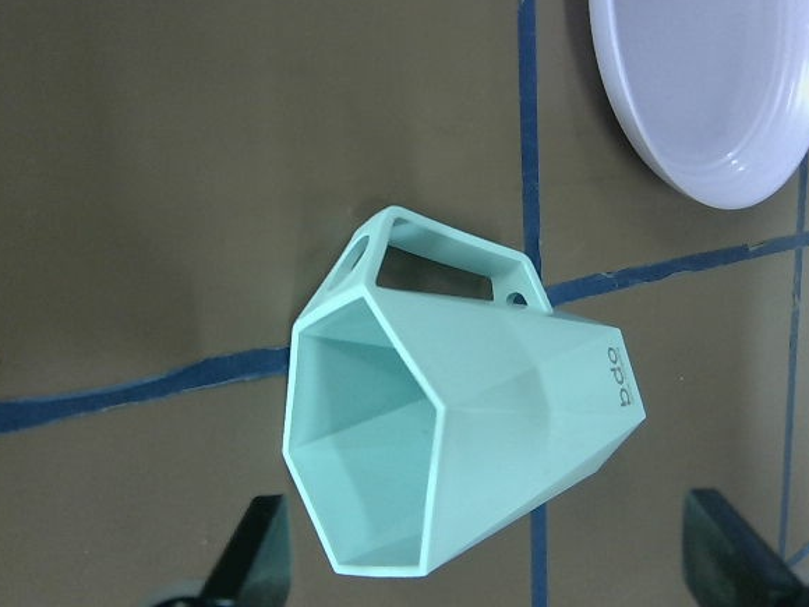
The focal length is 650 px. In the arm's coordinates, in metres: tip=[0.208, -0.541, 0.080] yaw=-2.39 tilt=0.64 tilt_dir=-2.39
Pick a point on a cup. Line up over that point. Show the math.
Cup: at (456, 426)
Where the gripper would land: (459, 494)
Offset right in the image ≈ -0.001 m
Offset up in the image ≈ 0.018 m
Image right, in the arm's axes = (cos(yaw), sin(yaw)) = (cos(-2.39), sin(-2.39)) = (-0.731, -0.683)
Image up, in the arm's axes = (-sin(yaw), cos(yaw)) = (0.683, -0.731)
Move = offset right × image right + offset up × image up = -0.001 × (-0.731, -0.683) + 0.018 × (0.683, -0.731) = (0.013, -0.012) m
Target = tip + move = (0.208, -0.541) + (0.013, -0.012) = (0.221, -0.553) m
Distance to move = √(0.013² + (-0.012)²) = 0.018 m
Already lined up (within 0.02 m)? 0.018 < 0.02, so yes
